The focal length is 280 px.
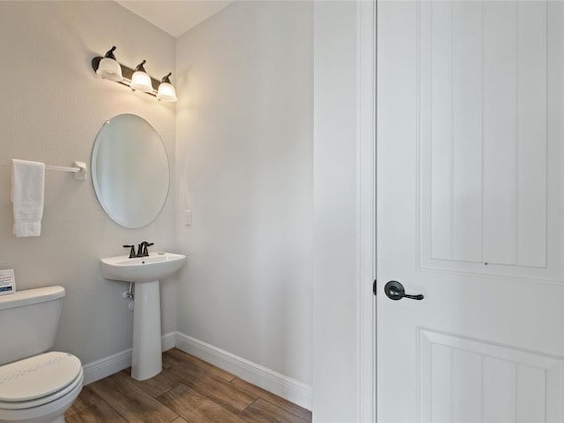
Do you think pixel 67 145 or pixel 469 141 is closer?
pixel 469 141

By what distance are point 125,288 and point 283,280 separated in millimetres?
1256

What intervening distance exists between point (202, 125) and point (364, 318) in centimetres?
187

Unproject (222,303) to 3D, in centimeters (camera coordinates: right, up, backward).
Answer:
(-45, -70, -210)

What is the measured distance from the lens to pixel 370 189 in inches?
42.0

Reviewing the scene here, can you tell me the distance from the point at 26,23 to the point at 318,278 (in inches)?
88.1

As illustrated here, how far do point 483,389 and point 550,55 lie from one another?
1.03 metres

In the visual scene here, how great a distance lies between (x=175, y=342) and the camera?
7.90 feet

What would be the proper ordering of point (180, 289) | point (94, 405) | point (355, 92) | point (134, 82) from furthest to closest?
1. point (180, 289)
2. point (134, 82)
3. point (94, 405)
4. point (355, 92)

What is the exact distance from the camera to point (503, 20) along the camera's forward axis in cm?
87

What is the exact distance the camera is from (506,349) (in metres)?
0.87

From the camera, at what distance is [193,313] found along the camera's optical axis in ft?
7.53

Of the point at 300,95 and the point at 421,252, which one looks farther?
the point at 300,95

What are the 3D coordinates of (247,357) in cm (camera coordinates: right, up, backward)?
(-24, -103, -195)

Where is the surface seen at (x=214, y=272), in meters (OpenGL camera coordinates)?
(-0.52, -0.48, -2.15)

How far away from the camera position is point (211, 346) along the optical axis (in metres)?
2.16

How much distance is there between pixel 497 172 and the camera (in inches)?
34.6

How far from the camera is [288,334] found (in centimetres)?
175

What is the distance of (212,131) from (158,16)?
102 cm

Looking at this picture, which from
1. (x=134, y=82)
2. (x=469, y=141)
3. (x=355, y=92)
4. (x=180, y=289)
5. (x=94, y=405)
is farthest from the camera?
(x=180, y=289)

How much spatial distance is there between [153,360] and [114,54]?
2.27m

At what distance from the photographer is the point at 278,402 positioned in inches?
67.7

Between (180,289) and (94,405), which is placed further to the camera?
(180,289)
